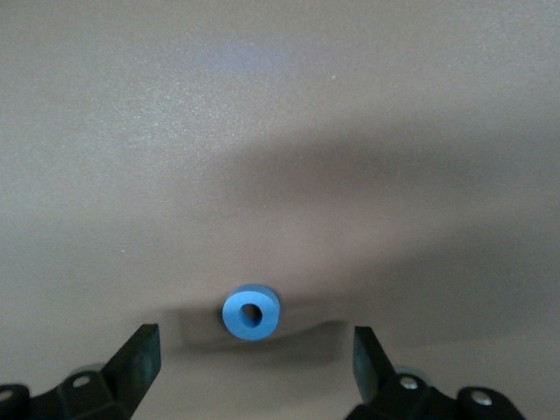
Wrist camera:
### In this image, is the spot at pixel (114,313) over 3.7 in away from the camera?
Yes

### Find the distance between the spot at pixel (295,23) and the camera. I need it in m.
0.133 m

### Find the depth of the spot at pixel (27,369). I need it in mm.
171 mm

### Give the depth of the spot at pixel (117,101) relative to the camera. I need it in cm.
14.3 cm

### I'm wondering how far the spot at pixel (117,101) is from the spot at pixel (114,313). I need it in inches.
3.9 in

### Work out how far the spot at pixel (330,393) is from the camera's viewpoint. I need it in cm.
16.5 cm

